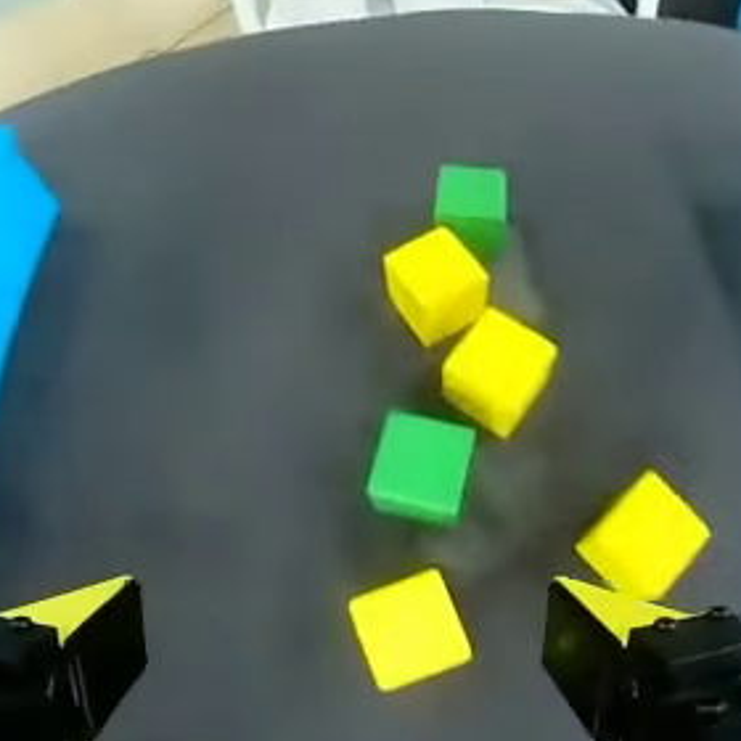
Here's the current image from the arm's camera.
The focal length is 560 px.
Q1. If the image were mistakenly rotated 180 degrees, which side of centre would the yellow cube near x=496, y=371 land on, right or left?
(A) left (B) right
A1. (A) left

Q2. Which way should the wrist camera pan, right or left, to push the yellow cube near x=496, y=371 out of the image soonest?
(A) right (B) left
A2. (B) left

